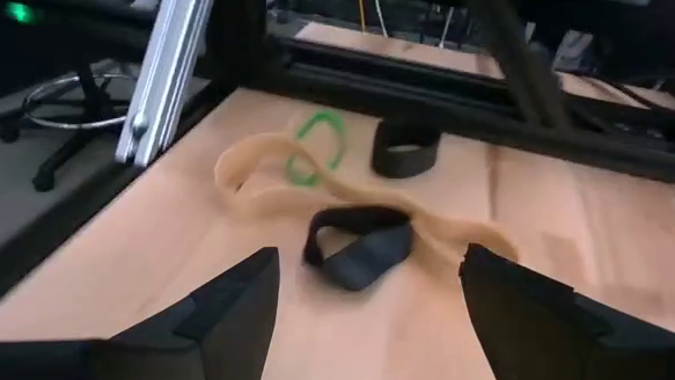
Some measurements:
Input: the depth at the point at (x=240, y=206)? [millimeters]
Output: 192 millimeters
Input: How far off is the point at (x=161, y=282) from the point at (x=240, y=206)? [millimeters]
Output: 54 millimeters
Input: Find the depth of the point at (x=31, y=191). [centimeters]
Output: 99 centimeters
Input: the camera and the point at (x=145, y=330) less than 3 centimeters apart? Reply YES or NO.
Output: NO
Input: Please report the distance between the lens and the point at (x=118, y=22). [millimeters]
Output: 356 millimeters
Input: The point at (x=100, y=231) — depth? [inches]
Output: 7 inches
